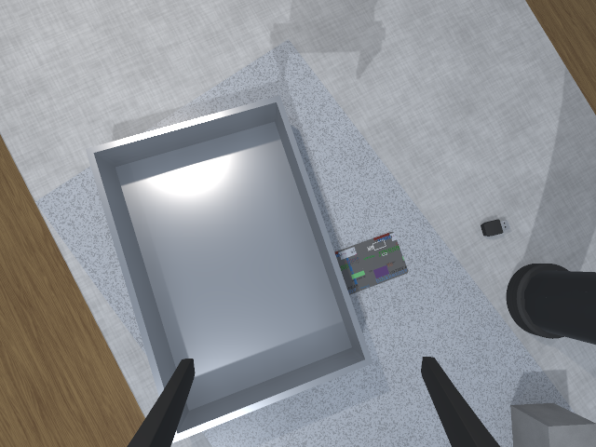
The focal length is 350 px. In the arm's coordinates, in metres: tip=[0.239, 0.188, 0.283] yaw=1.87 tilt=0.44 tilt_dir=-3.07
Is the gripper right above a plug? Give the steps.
Plug: at (494, 227)
Going straight down, the gripper lands at: (274, 292)
Gap right in the picture ≈ 0.275 m
Gap up in the picture ≈ 0.075 m
Picture right, in the arm's axes = (cos(yaw), sin(yaw)) = (cos(1.87), sin(1.87)) = (-0.295, 0.956)
Picture up, in the arm's axes = (-sin(yaw), cos(yaw)) = (-0.956, -0.295)
Move = gap right · picture right + gap up · picture up = 0.275 · (-0.295, 0.956) + 0.075 · (-0.956, -0.295) = (-0.153, 0.241) m
New position = tip + move = (0.239, 0.188) + (-0.153, 0.241) = (0.086, 0.429) m
Distance to move = √((-0.153)² + 0.241²) = 0.285 m
Lined up (within 0.02 m)? 0.285 ≥ 0.02, so no
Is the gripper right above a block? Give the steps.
Block: at (550, 426)
Going straight down, the gripper lands at: (274, 292)
Gap right in the picture ≈ 0.287 m
Gap up in the picture ≈ -0.140 m
Picture right, in the arm's axes = (cos(yaw), sin(yaw)) = (cos(1.87), sin(1.87)) = (-0.295, 0.956)
Picture up, in the arm's axes = (-sin(yaw), cos(yaw)) = (-0.956, -0.295)
Move = gap right · picture right + gap up · picture up = 0.287 · (-0.295, 0.956) + (-0.140) · (-0.956, -0.295) = (0.049, 0.316) m
New position = tip + move = (0.239, 0.188) + (0.049, 0.316) = (0.288, 0.504) m
Distance to move = √(0.049² + 0.316²) = 0.320 m
Lined up (within 0.02 m)? 0.320 ≥ 0.02, so no
